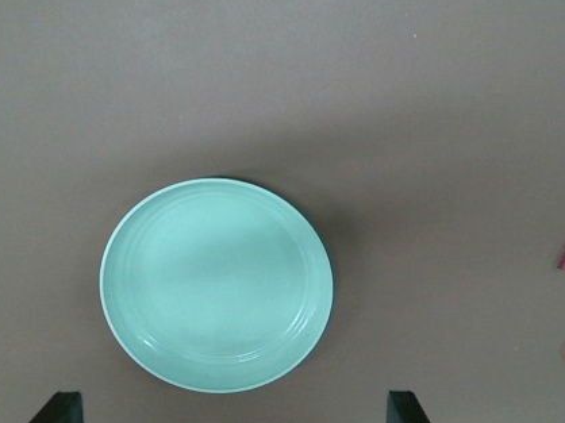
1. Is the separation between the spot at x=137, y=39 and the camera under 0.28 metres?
no
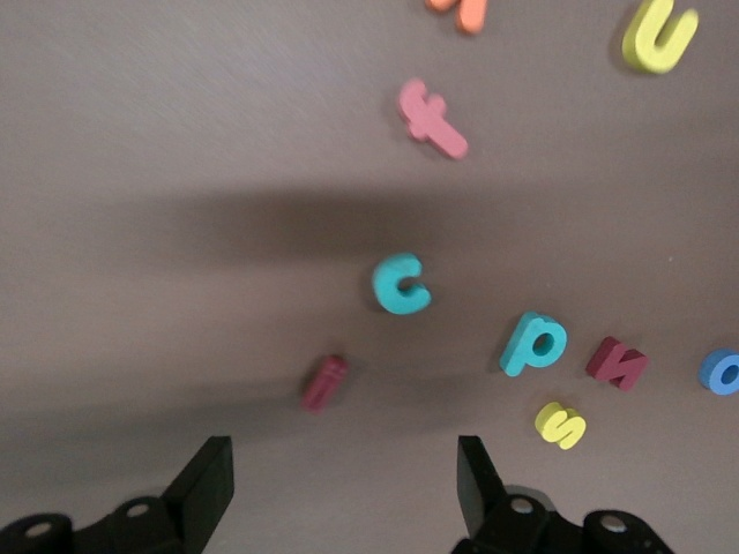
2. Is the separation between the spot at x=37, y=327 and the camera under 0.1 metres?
no
